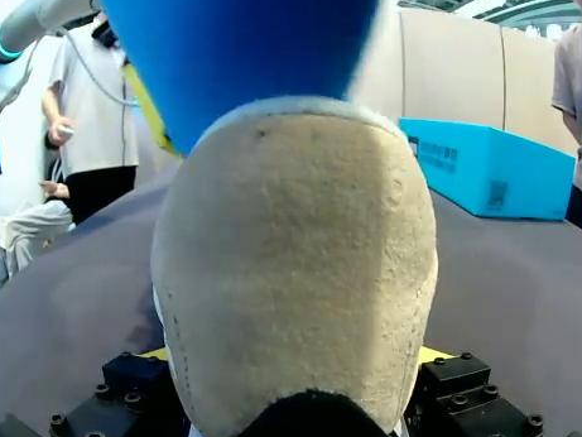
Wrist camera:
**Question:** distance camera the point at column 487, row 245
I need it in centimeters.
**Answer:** 25.0 cm

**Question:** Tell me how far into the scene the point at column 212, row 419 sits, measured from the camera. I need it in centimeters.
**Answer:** 5.1 cm

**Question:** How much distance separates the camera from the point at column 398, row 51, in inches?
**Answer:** 59.8 in

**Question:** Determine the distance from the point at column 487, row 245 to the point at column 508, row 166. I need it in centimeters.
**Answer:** 16.5 cm

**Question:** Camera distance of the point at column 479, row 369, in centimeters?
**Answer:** 5.9 cm

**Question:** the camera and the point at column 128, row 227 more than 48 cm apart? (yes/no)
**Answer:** no

